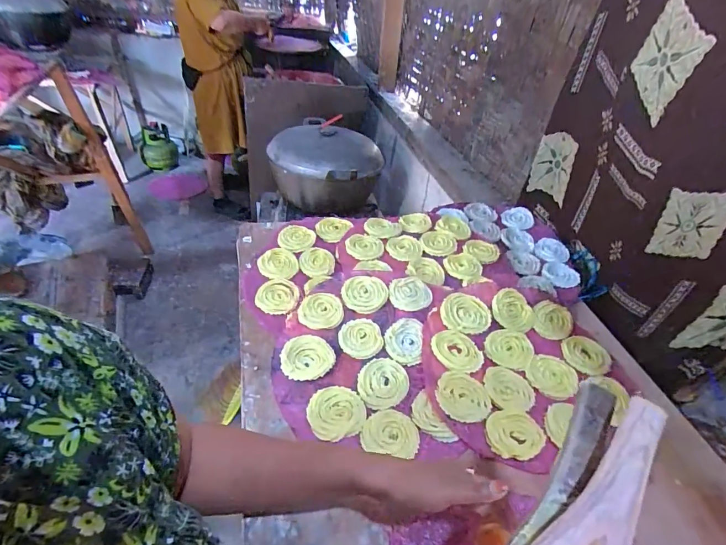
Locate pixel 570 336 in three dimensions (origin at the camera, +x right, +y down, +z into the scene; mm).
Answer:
(369, 114, 694)

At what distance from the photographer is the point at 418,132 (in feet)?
6.040

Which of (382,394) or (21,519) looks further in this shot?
(382,394)

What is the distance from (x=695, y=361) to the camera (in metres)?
0.604

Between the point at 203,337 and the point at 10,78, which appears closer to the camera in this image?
the point at 10,78

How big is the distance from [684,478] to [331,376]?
0.496 metres

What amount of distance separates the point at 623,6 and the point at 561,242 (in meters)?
0.451

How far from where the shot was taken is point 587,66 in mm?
772

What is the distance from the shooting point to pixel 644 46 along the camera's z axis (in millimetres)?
653

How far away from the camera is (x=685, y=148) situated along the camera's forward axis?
0.624m

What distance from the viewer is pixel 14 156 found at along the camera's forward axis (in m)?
1.630

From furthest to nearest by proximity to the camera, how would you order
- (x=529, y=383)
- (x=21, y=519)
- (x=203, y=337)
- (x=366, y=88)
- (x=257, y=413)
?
(x=366, y=88) → (x=203, y=337) → (x=529, y=383) → (x=257, y=413) → (x=21, y=519)

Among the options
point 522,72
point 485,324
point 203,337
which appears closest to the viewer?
point 485,324

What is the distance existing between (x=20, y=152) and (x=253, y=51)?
3.707 feet

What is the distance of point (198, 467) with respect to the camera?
0.388 metres

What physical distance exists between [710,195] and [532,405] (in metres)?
0.409

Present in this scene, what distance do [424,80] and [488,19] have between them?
60.5 cm

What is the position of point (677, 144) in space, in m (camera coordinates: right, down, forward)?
(0.510, -0.208, 0.634)

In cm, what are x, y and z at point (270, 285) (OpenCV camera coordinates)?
(-16.7, 2.3, 70.4)

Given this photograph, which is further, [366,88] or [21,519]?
[366,88]

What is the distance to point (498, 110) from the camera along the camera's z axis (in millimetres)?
1324

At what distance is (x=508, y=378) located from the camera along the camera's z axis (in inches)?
23.72

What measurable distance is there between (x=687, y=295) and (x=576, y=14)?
75.9 cm
